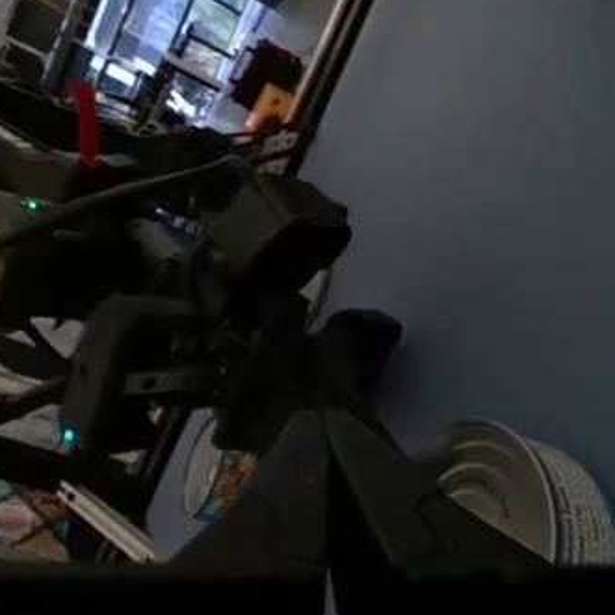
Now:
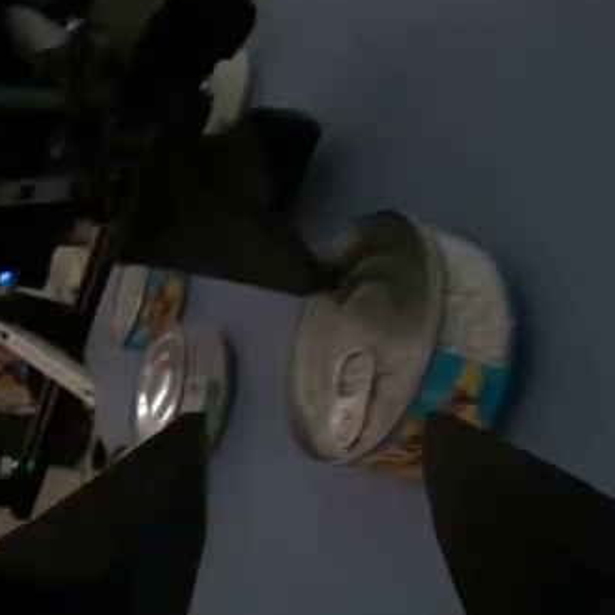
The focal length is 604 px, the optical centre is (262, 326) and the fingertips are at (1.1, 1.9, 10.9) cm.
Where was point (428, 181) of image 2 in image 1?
[511, 384]
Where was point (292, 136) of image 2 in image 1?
[374, 333]
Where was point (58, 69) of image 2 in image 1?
[181, 278]
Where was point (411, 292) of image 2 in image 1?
[517, 506]
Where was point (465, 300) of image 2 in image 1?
[576, 517]
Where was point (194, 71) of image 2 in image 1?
[295, 280]
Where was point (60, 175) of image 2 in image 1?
[181, 369]
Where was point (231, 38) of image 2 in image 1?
[328, 254]
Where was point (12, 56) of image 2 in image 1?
[141, 264]
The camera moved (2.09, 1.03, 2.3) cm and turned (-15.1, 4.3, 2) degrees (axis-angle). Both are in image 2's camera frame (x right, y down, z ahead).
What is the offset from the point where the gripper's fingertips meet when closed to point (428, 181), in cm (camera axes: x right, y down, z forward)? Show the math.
In image 1: (511, 384)
Lens distortion: small
Corrected for the turn = (511, 384) rotated by (15.1, -4.3, -2) degrees = (461, 216)
Parallax in y = 216 - 181 = 35 px
Pixels from centre = 216 - 326 = -110 px
Depth = (focal length × move down - pixels from centre × move ahead) / parallax = (604 × 1.03 - (-110) × 2.3) / 35 = (622.12 - (-253)) / 35 = 875.12 / 35 = 25.0 cm
Right of the camera = (x - centre x) × depth / focal length = (428 - 262) × 25.0 / 604 = 6.9 cm
Down from the camera = (y - centre y) × depth / focal length = (181 - 326) × 25.0 / 604 = -6.0 cm
Offset = (right, down, depth) - fingertips = (6.9, -6.0, 25.0) - (1.1, 1.9, 10.9) = (5.8, -7.9, 14.1) cm
Between the fingers? no
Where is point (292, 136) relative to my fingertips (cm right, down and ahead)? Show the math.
In image 1: (374, 333)
Lens distortion: small
Corrected for the turn = (374, 333) rotated by (15.1, -4.3, -2) degrees = (328, 168)
Parallax in x = 328 - 292 = 36 px
Pixels from centre = 328 - 262 = 66 px
Depth = (focal length × move right - pixels from centre × move ahead) / parallax = (604 × 2.09 - 66 × 2.3) / 36 = (1262.36 - 151.8) / 36 = 1110.56 / 36 = 30.8 cm
Right of the camera = (x - centre x) × depth / focal length = (292 - 262) × 30.8 / 604 = 1.5 cm
Down from the camera = (y - centre y) × depth / focal length = (136 - 326) × 30.8 / 604 = -9.7 cm
Offset = (right, down, depth) - fingertips = (1.5, -9.7, 30.8) - (1.1, 1.9, 10.9) = (0.4, -11.6, 19.9) cm
Between the fingers? no
